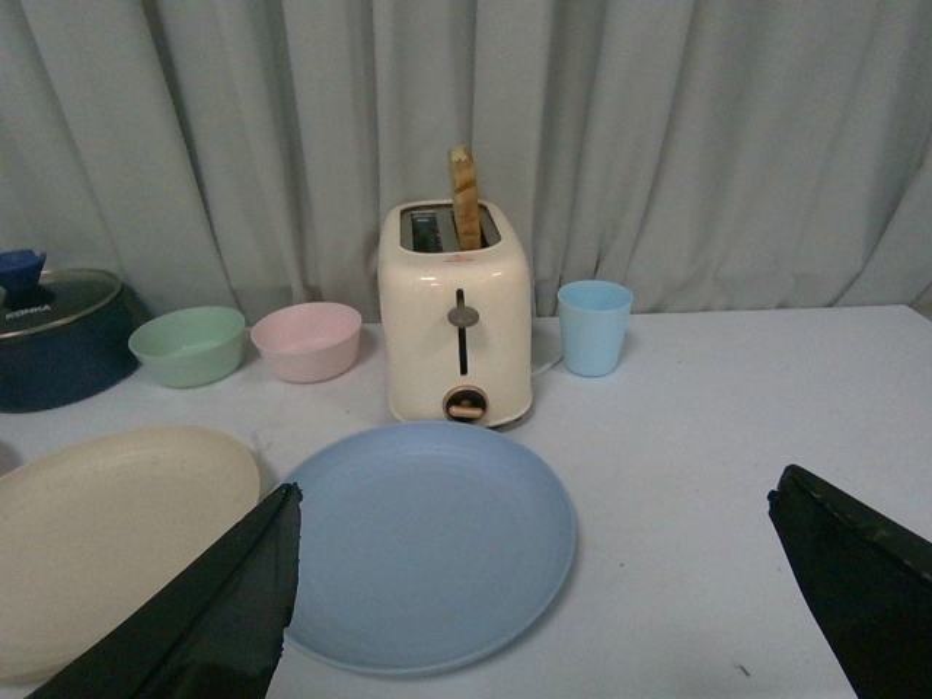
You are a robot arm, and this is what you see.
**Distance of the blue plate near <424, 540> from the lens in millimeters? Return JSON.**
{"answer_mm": 426}

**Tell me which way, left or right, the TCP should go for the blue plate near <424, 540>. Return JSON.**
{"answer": "left"}

